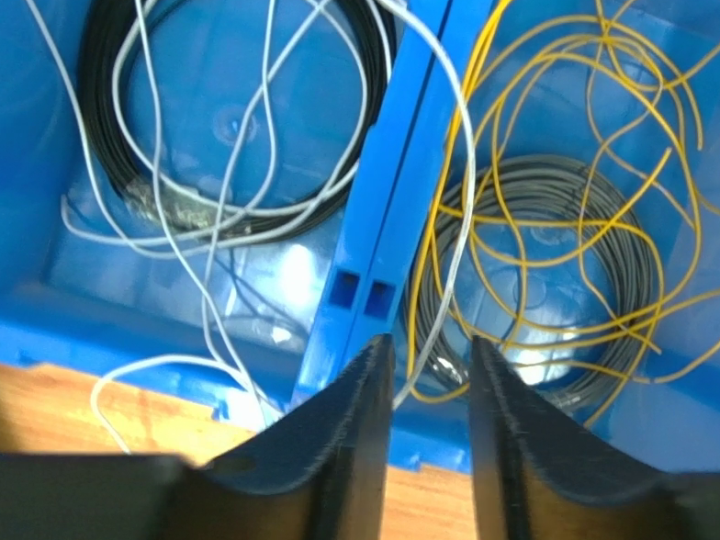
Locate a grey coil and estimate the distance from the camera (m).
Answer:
(616, 238), 0.268 m

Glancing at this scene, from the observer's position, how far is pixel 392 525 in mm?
289

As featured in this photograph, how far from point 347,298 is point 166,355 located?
96mm

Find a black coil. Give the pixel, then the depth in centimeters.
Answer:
(99, 81), 26.8 centimeters

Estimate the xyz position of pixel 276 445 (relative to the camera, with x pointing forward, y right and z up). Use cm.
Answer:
(8.2, -1.1, -2.4)

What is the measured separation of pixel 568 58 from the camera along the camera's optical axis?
0.268 meters

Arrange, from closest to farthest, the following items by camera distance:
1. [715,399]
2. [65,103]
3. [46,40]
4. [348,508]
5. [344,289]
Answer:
[348,508]
[344,289]
[715,399]
[46,40]
[65,103]

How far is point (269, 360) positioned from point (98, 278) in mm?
88

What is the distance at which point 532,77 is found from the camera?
269 mm

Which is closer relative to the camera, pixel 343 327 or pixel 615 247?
pixel 343 327

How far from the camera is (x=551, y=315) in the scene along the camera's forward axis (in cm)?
27.7

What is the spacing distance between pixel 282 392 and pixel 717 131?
8.89 inches

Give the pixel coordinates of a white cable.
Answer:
(471, 153)

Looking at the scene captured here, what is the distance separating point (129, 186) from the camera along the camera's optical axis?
0.888ft

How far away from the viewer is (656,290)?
0.267 m

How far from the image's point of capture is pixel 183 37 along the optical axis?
0.910ft

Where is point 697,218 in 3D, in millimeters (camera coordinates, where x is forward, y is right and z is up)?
(255, 154, 24)

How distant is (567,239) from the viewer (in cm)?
27.4

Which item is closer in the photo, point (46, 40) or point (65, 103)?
point (46, 40)

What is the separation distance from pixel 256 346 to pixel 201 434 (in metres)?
0.051
